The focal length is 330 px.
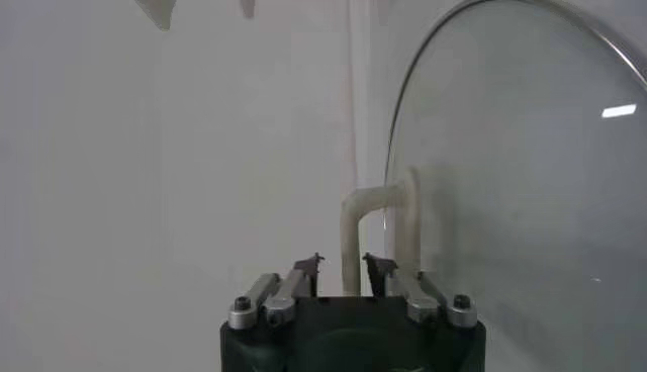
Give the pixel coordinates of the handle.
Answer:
[351,238]

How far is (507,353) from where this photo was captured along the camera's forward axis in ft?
0.558

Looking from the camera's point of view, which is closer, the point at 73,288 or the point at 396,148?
the point at 396,148

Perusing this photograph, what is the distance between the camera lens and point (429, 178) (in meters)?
0.256

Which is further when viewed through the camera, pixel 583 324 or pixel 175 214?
pixel 175 214

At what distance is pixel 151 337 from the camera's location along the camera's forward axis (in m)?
0.511

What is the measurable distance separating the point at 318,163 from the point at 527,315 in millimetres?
413

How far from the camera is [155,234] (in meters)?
0.502

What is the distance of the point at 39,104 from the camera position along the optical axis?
45.9 centimetres

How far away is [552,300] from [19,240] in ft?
2.036

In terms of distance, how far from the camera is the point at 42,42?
45.4cm

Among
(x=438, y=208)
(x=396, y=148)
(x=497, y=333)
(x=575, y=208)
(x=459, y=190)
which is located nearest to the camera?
(x=575, y=208)

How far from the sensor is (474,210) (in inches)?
7.58

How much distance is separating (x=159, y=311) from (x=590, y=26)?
1.916ft

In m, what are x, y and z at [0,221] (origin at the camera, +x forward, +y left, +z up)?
(0.459, 0.452, -0.048)

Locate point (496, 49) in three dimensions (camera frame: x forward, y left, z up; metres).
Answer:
(0.163, -0.085, 0.068)

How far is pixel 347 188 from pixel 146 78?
34.6cm

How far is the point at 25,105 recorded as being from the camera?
1.495ft
